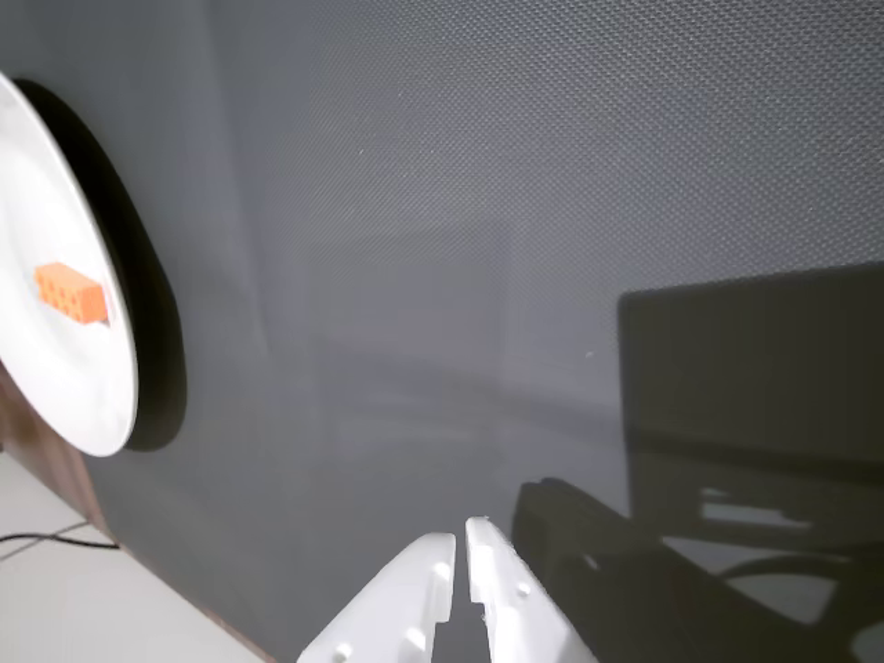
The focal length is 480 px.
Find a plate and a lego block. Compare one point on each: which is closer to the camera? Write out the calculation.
Plate: at (75, 372), depth ≈ 27.6 cm
Lego block: at (69, 290), depth ≈ 21.3 cm
Depths: 21.3 < 27.6
Closer to the camera: lego block
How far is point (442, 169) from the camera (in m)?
0.11
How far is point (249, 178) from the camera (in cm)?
14.5
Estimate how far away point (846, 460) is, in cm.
8.3
